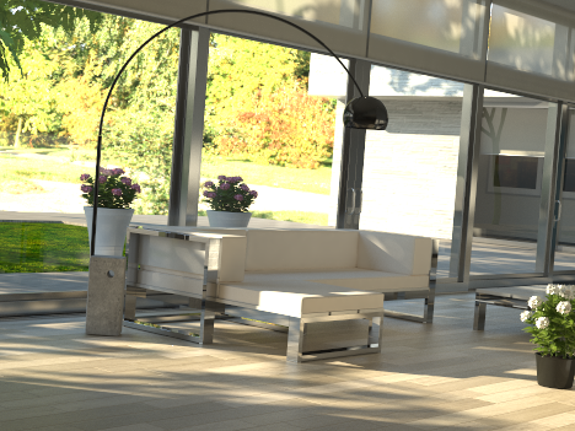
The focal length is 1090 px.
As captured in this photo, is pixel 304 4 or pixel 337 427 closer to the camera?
pixel 337 427

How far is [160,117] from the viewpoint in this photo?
7.89 m

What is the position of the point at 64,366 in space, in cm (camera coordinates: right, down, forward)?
(-113, 77, 555)

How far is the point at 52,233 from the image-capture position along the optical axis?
23.9 feet

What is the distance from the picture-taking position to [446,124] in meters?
10.4

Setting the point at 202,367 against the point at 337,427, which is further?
the point at 202,367

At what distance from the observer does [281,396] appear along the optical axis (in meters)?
5.19

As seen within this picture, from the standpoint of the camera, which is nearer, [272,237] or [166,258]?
[166,258]

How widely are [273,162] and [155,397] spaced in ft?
12.9

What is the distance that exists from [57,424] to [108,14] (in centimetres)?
384

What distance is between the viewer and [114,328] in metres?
6.59

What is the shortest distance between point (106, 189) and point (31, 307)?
984 mm

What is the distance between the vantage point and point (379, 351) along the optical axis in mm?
6682

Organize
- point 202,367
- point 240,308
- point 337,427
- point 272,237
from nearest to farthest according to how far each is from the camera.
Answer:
point 337,427 → point 202,367 → point 240,308 → point 272,237

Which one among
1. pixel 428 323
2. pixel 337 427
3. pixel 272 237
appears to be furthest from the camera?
pixel 428 323

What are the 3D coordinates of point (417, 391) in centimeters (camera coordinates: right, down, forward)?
(66, 90, 554)

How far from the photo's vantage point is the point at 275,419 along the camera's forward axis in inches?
185

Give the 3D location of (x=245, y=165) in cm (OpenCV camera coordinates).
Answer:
(-33, -39, 844)

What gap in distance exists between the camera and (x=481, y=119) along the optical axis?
10766mm

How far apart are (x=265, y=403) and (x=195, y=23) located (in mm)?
3658

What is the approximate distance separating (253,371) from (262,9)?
3515mm

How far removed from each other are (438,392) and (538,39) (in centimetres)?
674

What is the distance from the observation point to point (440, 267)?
34.5 feet
